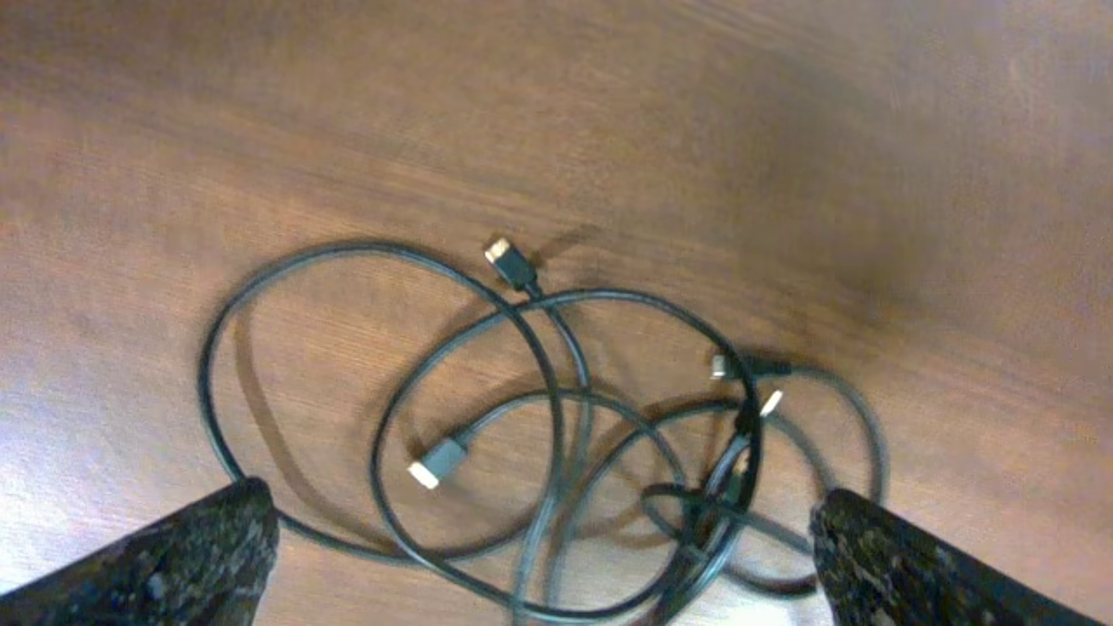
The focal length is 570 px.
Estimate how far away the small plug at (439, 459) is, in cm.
28.0
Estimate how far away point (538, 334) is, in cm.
29.9
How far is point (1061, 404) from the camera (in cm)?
36.3
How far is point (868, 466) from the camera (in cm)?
33.2
